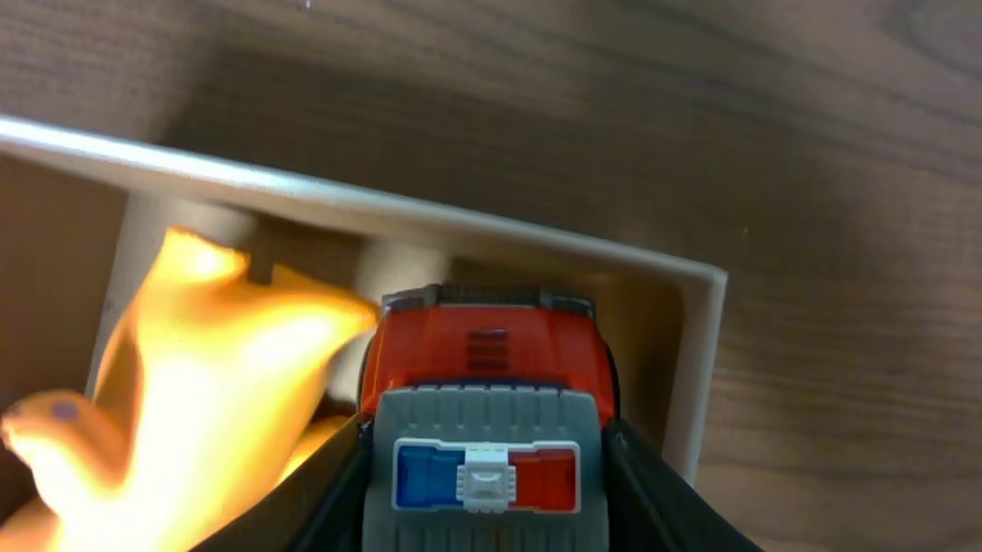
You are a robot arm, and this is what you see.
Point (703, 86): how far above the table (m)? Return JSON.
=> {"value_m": 0.000}
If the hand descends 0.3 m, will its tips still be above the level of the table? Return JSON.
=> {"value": false}
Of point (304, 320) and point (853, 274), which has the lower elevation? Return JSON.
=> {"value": "point (853, 274)"}
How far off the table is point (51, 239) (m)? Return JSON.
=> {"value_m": 0.021}
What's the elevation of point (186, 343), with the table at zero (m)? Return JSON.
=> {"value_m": 0.062}
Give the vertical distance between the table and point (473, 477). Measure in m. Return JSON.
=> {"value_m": 0.129}
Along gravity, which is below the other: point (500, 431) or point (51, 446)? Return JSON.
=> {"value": "point (51, 446)"}
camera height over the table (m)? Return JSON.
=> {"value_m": 0.206}
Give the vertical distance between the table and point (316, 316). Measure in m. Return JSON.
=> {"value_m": 0.060}
